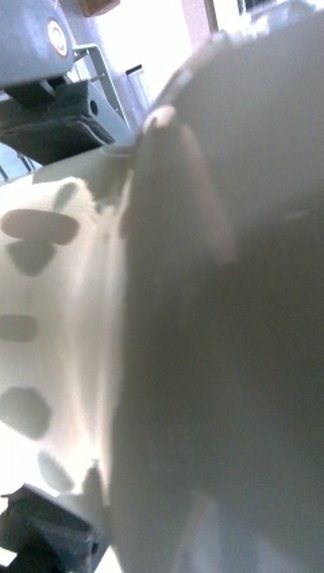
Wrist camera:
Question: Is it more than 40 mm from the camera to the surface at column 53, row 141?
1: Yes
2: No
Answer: 1

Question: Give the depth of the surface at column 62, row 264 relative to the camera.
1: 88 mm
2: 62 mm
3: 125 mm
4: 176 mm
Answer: 2

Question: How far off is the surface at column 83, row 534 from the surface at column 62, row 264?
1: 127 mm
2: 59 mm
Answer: 2

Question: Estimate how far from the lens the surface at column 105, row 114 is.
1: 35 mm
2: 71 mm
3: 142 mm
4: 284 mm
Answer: 2

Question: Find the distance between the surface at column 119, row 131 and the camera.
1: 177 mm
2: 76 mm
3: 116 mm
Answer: 2

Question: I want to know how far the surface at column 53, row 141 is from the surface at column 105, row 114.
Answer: 15 mm

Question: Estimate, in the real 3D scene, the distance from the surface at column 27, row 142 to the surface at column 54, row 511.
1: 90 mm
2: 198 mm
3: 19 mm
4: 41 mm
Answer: 1

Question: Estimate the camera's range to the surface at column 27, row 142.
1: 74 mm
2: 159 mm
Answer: 1

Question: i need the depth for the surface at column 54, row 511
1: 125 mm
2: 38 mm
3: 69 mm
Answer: 3

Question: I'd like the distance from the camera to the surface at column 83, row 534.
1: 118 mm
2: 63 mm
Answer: 2

